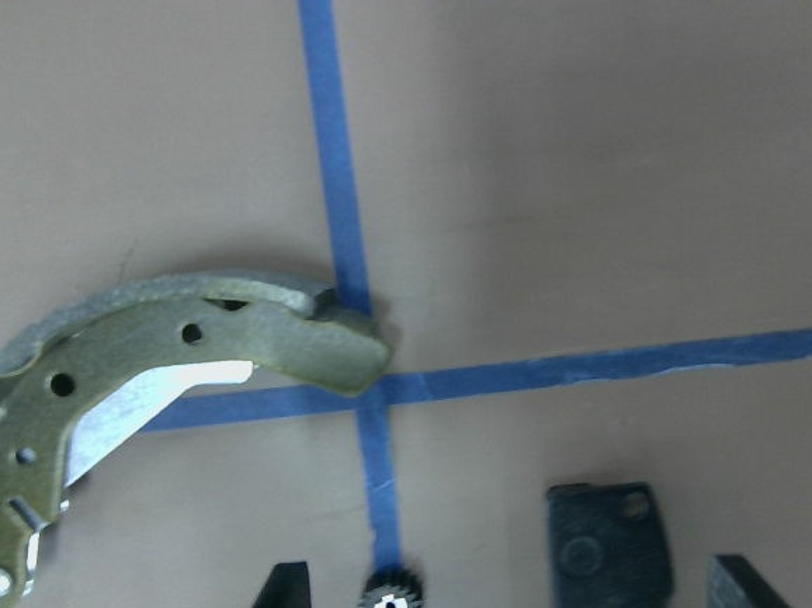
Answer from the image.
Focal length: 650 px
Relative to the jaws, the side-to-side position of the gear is 34 millimetres left.
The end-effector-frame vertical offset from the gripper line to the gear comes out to 37 millimetres down.
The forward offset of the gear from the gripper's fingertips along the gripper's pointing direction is 53 millimetres.
